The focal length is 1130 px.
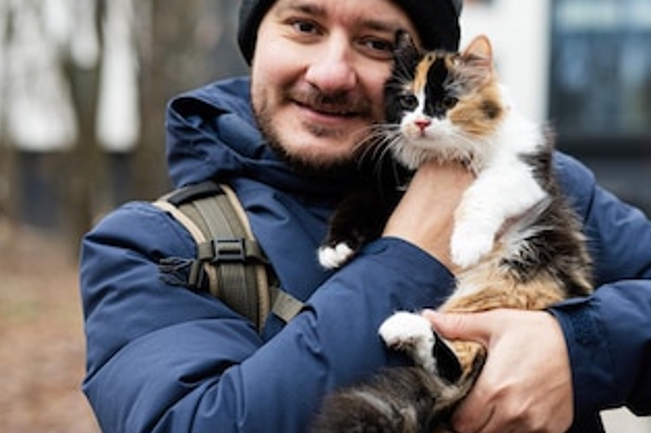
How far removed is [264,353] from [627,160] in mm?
36721

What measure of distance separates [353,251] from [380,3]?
57cm

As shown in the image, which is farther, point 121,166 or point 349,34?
point 121,166

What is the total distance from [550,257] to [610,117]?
35.8m

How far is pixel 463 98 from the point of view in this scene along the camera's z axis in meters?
2.90

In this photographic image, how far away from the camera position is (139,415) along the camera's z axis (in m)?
1.95

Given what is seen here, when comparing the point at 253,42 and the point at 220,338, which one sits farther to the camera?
the point at 253,42

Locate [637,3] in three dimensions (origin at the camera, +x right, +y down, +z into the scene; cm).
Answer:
(1019, -698, 3679)

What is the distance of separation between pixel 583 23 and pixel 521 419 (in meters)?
37.1

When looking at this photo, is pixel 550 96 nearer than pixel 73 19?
No

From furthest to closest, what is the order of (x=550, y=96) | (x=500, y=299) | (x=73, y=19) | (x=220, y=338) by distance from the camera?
(x=550, y=96) > (x=73, y=19) > (x=500, y=299) > (x=220, y=338)

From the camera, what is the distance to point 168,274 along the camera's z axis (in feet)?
7.22

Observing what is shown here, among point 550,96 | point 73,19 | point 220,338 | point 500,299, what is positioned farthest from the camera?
point 550,96

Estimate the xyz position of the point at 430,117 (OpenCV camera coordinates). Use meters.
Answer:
(0.25, -0.24, 2.75)

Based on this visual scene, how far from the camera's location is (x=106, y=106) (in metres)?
41.7

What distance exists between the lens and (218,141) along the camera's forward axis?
2530mm

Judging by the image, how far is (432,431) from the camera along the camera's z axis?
81.7 inches

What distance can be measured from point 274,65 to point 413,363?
768 mm

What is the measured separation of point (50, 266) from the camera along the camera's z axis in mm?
26611

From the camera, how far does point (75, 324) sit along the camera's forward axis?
57.1 feet

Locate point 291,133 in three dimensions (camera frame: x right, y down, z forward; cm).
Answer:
(-7, -18, 250)

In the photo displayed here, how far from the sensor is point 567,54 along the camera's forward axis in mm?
37732

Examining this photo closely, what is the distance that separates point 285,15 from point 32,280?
69.0 ft
